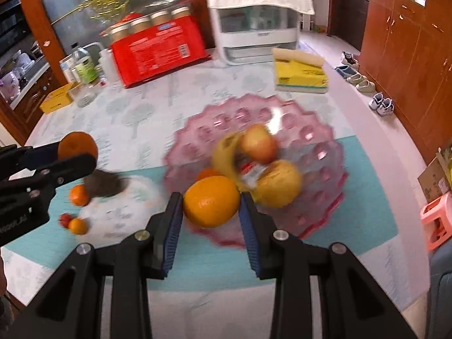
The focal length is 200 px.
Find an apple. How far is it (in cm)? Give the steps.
Location: (259, 144)
Edges: (246, 156), (272, 135)
Size in pixels = sqrt((272 - 246)**2 + (156 - 135)**2) = 33 px
True size ~ 5.3 cm
Depth = focal length * true size / size in pixels = 200 * 5.3 / 33 = 32.1 cm
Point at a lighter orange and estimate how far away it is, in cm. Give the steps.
Location: (211, 201)
Edges: (185, 211), (239, 193)
Size in pixels = sqrt((239 - 185)**2 + (211 - 193)**2) = 57 px
True size ~ 3.3 cm
Depth = focal length * true size / size in pixels = 200 * 3.3 / 57 = 11.6 cm
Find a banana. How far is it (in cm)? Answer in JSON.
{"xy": [226, 156], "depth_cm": 32.3}
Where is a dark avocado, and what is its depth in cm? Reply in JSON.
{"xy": [105, 182], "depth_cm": 32.9}
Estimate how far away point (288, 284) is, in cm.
5.0
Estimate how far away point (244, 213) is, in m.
0.102
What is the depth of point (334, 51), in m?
2.037
